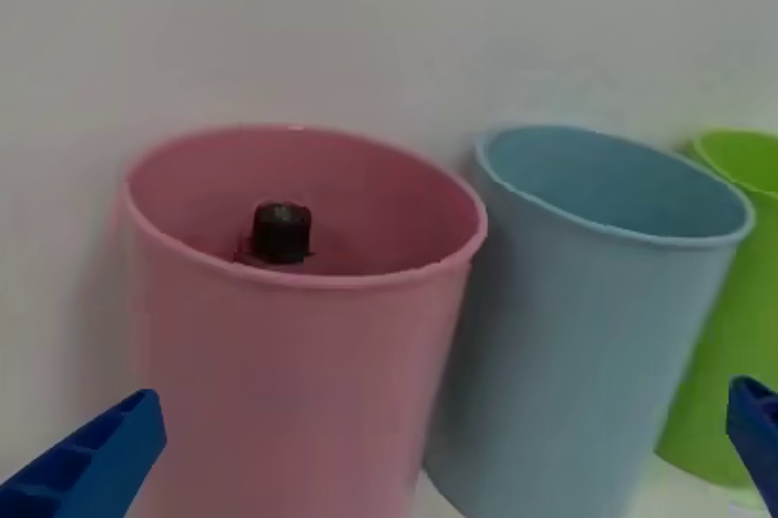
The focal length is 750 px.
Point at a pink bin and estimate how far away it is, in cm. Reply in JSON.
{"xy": [287, 418], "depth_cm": 30.5}
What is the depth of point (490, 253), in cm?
41.7
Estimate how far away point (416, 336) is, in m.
0.317
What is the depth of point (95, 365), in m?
0.432
